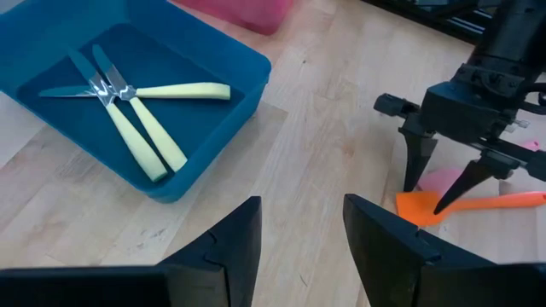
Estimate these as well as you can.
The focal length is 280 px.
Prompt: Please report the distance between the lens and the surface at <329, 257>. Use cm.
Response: 28.2 cm

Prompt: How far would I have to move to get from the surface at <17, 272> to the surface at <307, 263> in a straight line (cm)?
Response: 26.6 cm

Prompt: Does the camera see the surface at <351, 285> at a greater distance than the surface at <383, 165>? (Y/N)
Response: N

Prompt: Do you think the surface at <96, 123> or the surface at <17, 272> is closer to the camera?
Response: the surface at <17, 272>

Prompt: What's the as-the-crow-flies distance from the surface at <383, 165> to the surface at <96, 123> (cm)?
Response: 33.9 cm

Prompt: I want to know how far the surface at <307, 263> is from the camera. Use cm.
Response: 27.7 cm

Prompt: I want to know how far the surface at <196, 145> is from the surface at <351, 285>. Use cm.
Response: 22.0 cm

